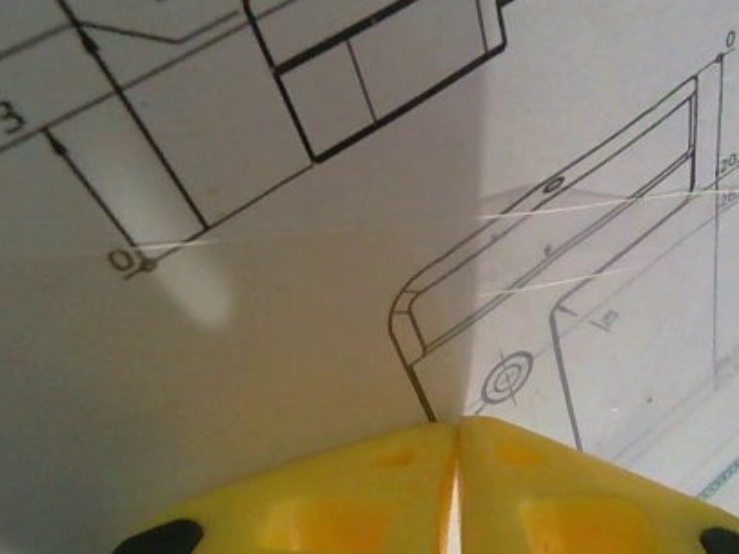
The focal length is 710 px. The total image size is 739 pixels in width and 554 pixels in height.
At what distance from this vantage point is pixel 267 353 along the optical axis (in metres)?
0.07

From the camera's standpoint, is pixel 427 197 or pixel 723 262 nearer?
pixel 427 197

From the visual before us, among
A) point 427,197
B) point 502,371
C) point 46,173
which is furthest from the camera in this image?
point 502,371

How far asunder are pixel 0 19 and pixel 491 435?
63 mm

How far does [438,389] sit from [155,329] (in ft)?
0.13

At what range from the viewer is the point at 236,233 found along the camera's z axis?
64 mm

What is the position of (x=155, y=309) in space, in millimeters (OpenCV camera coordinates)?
(-18, 3, 64)

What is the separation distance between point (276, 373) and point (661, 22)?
5.7cm

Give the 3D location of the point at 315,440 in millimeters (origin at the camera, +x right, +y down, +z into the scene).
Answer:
(-6, 19, 84)

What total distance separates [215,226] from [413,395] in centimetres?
3.7

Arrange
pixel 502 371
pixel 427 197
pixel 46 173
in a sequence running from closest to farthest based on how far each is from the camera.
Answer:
1. pixel 46 173
2. pixel 427 197
3. pixel 502 371

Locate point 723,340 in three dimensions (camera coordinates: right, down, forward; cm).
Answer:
(6.7, 1.2, 13.0)

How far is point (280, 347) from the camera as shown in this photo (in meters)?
0.07

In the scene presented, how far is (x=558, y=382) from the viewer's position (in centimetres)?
10.6

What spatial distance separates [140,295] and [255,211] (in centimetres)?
1.2

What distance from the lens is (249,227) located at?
65 millimetres

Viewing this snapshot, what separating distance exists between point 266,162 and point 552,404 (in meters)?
0.07

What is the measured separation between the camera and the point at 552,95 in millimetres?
74

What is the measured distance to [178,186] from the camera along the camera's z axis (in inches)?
2.33

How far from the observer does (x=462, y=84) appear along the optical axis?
0.220ft

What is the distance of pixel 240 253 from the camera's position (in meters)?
0.07

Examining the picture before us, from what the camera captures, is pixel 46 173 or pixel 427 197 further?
pixel 427 197

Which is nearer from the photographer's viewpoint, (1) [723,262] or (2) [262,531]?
(2) [262,531]
